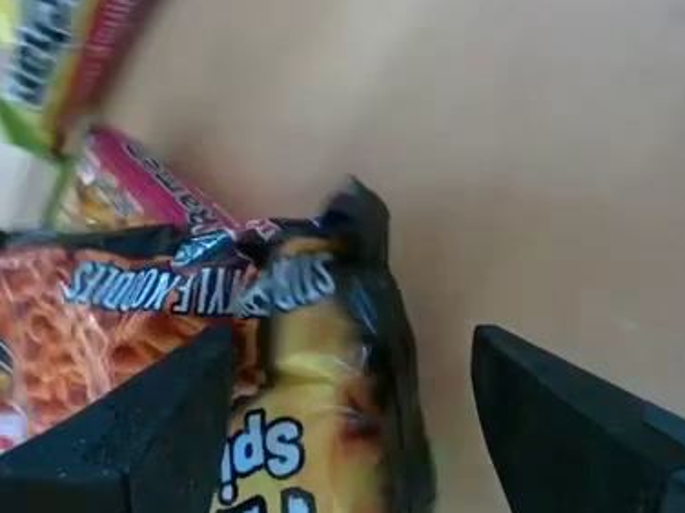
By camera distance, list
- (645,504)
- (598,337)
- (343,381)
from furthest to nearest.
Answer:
(598,337) → (343,381) → (645,504)

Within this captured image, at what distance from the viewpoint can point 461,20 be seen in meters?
0.125

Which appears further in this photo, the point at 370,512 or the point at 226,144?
the point at 226,144

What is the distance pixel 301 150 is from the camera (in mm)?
151

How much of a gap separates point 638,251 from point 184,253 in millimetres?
89

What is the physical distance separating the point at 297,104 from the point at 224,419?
0.280 ft

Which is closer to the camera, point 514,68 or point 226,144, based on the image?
point 514,68

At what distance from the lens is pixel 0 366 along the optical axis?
0.137m

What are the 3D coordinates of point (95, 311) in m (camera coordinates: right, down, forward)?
(-0.053, 0.012, 0.122)

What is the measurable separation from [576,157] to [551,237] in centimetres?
1.7

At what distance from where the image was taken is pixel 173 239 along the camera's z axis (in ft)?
0.398

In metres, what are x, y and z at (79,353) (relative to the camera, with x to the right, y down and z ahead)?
(-0.057, 0.021, 0.124)

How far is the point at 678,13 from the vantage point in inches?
4.21

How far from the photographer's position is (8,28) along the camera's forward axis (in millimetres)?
161

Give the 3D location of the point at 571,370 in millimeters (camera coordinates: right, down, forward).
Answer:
(33, 16, 88)

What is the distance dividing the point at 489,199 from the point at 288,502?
0.243ft

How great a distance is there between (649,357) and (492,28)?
0.239 ft

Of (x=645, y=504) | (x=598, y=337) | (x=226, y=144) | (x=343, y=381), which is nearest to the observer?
(x=645, y=504)

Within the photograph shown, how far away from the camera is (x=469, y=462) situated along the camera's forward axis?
0.474ft

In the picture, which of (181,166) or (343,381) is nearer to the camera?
(343,381)

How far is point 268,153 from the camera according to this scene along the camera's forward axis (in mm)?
157

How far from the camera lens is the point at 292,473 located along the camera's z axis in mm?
103

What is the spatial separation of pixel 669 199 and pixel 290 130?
8.6 centimetres
